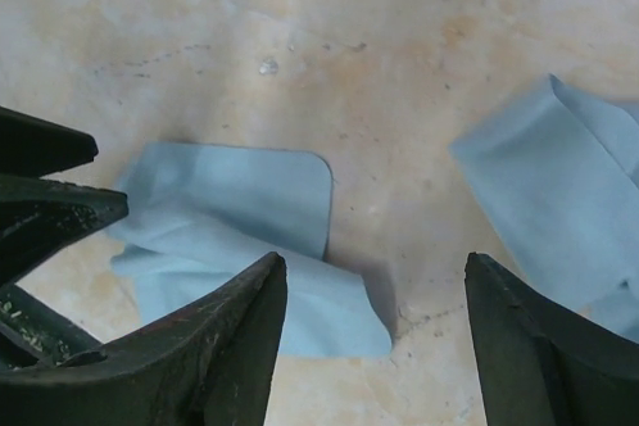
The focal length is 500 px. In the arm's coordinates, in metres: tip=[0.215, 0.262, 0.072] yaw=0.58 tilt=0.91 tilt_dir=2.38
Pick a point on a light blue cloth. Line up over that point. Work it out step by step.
Light blue cloth: at (635, 214)
Where the gripper would land: (422, 243)
Error right in the picture ≈ 0.079 m
Error up in the picture ≈ 0.014 m
Picture right, in the arm's axes = (cos(yaw), sin(yaw)) = (cos(0.58), sin(0.58)) = (0.836, 0.548)
Picture up, in the arm's axes = (-sin(yaw), cos(yaw)) = (-0.548, 0.836)
Move = error right × picture right + error up × picture up = 0.079 × (0.836, 0.548) + 0.014 × (-0.548, 0.836) = (0.058, 0.055) m
Goal = tip + move = (0.215, 0.262) + (0.058, 0.055) = (0.273, 0.317) m
Length of the move = √(0.058² + 0.055²) = 0.080 m
Lined up before the move (within 0.02 m)? 0.080 ≥ 0.02, so no
